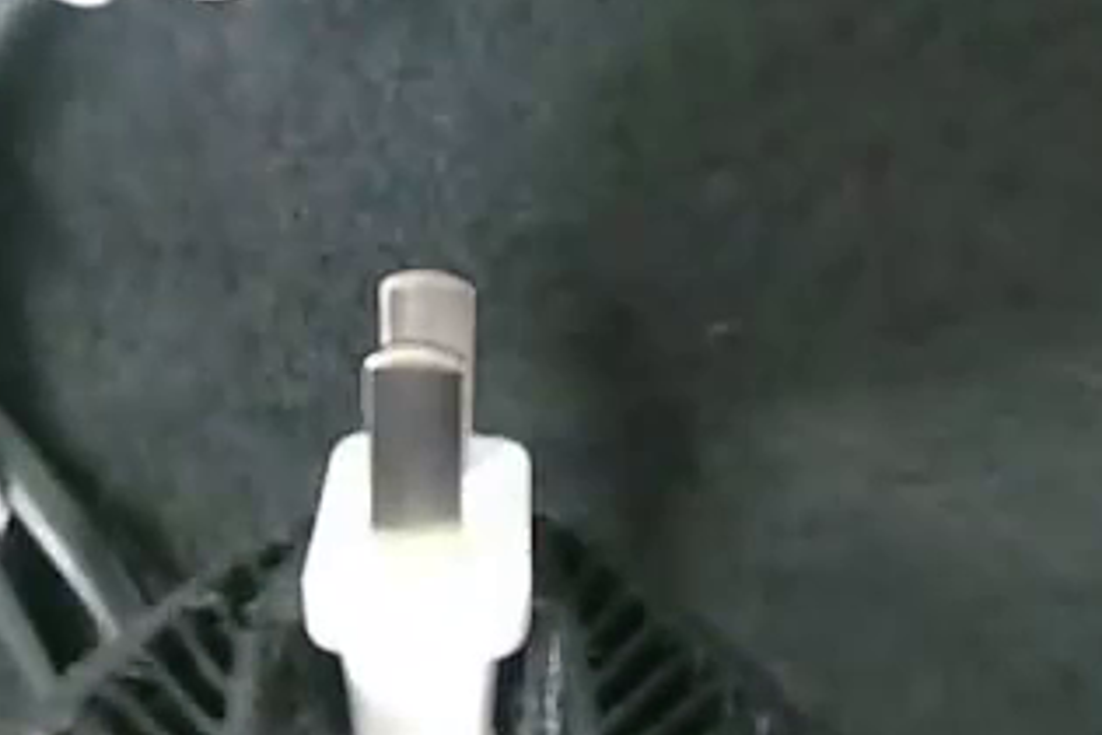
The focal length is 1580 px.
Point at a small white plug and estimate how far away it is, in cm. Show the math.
Location: (418, 558)
Edges: (306, 616), (526, 616)
Size in pixels = 526 - 306 = 220 px
Actual size ~ 1.6 cm
Depth = focal length * actual size / size in pixels = 1580 * 1.6 / 220 = 11.5 cm
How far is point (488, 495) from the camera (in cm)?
11.6
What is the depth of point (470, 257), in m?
0.134
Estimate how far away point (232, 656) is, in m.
0.110
